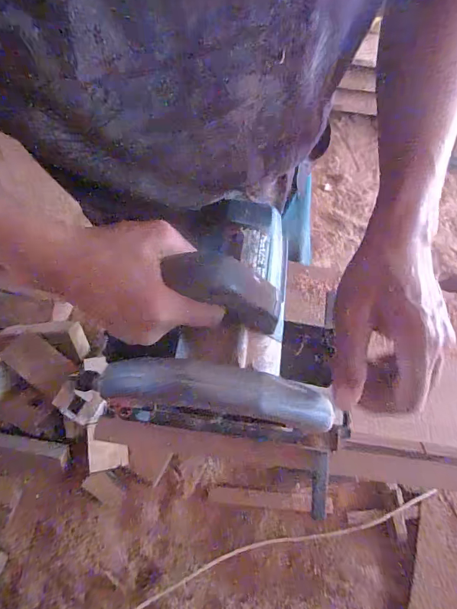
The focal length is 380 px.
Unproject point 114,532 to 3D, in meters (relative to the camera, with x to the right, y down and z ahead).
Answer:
(-0.296, 0.591, 0.999)

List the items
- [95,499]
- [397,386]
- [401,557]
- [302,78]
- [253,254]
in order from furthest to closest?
[95,499]
[401,557]
[253,254]
[397,386]
[302,78]

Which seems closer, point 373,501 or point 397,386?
point 397,386

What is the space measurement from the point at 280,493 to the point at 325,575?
0.198 metres

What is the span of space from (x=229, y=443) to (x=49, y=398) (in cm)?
50.6

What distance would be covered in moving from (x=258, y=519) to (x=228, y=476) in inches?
5.06

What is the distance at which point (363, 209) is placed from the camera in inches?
55.28

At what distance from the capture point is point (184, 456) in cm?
107.7

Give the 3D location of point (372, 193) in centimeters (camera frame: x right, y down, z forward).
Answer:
(54.4, -42.3, 141.8)

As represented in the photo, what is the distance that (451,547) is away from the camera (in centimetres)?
90.8

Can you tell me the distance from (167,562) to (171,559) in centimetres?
1.1

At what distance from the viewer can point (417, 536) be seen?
93.5 centimetres

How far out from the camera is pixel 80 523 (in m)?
1.009

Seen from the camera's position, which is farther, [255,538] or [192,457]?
[192,457]

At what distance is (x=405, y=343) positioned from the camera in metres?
0.261

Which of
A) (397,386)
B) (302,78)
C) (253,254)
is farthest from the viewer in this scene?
(253,254)

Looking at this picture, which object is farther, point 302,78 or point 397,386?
point 397,386

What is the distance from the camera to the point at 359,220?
1.395m

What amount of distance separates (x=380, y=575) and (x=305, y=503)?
22.2 cm

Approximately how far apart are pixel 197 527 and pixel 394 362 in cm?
92.5

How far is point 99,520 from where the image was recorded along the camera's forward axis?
3.331ft

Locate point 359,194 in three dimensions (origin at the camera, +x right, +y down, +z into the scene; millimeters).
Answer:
(502, -422, 1432)

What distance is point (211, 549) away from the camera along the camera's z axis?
969 mm
